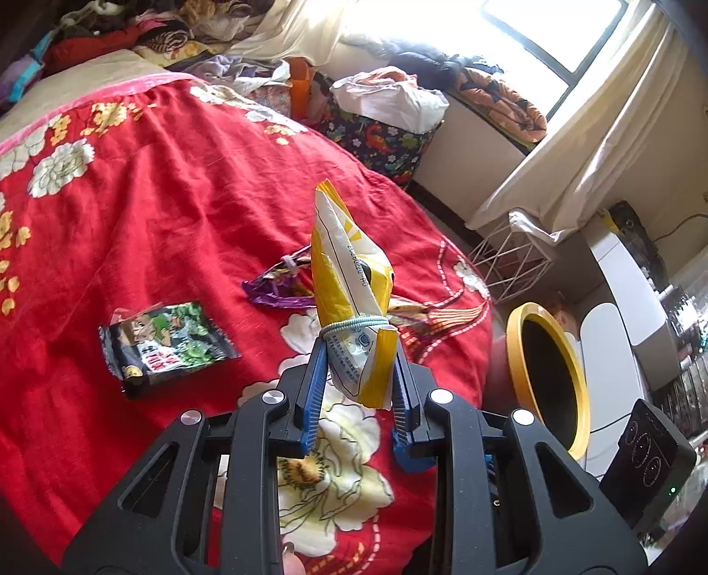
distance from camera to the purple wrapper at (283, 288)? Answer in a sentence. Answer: The picture puts the purple wrapper at (283, 288) at a depth of 20.2 cm.
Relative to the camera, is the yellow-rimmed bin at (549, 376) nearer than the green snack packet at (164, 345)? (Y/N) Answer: N
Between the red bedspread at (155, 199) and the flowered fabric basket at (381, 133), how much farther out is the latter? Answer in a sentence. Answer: From the viewpoint, the flowered fabric basket at (381, 133) is farther than the red bedspread at (155, 199) by approximately 77.8 cm.
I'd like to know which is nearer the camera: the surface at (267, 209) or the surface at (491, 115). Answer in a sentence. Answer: Of the surface at (267, 209) and the surface at (491, 115), the shallower in depth is the surface at (267, 209).
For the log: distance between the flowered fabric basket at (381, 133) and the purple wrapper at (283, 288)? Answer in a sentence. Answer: The Euclidean distance from the flowered fabric basket at (381, 133) to the purple wrapper at (283, 288) measures 98.6 cm.
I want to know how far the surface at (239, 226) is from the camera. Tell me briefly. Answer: The depth of the surface at (239, 226) is 21.9 cm.
